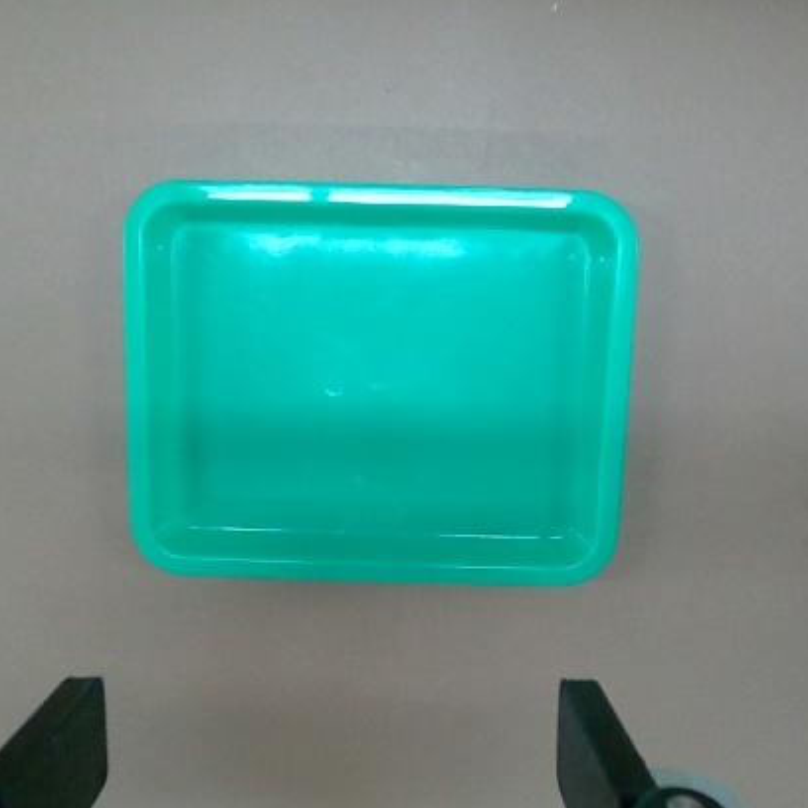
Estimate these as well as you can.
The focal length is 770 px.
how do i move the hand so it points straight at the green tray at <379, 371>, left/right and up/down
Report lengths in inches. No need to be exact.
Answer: Slide 0 in right and 2 in up.
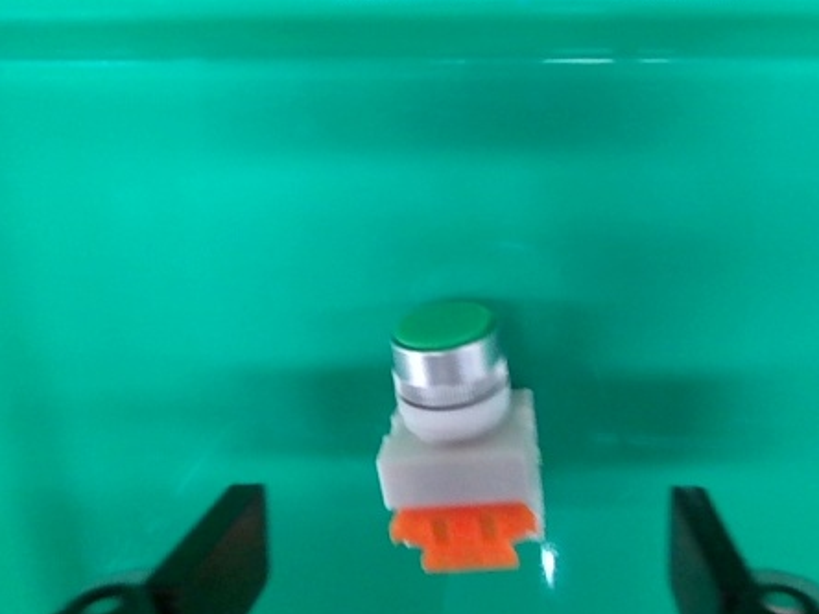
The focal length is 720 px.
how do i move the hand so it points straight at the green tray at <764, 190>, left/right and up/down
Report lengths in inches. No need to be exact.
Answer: Slide 3 in right and 3 in up.
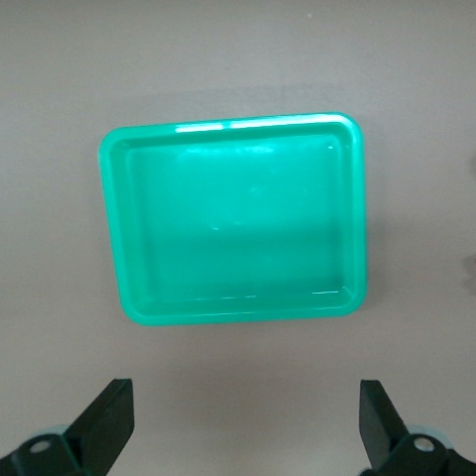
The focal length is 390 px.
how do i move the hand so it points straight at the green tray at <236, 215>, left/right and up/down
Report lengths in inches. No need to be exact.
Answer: Slide 1 in left and 3 in up.
